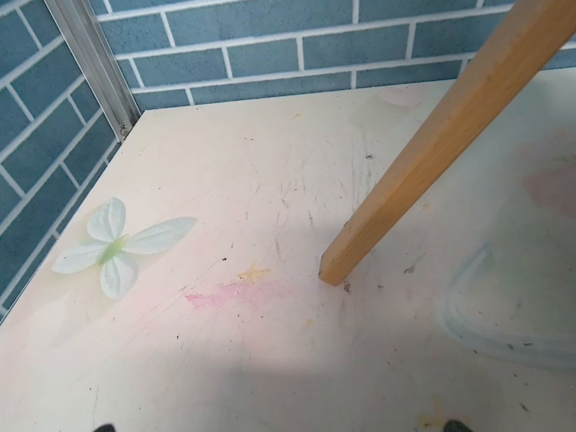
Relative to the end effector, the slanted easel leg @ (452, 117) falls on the right.
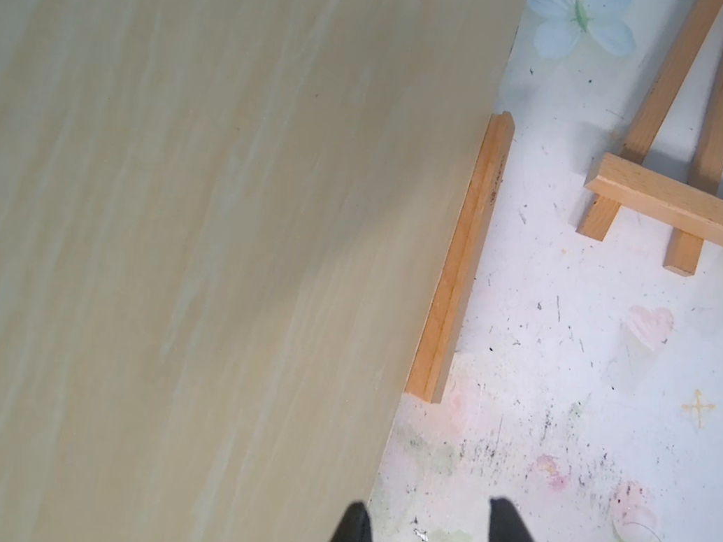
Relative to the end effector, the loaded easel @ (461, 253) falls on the right.
